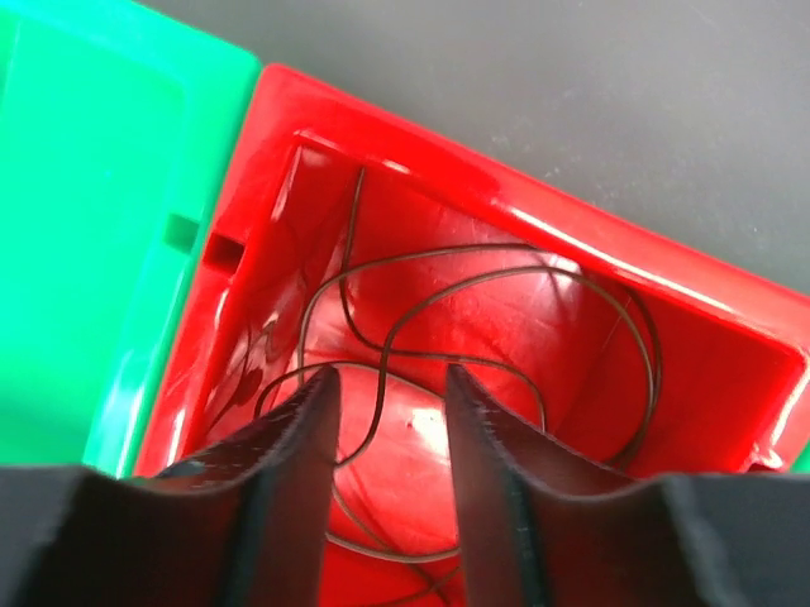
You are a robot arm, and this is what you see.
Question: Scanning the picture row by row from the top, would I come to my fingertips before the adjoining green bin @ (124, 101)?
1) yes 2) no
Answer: 2

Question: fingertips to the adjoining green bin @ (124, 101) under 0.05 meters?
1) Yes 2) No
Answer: 2

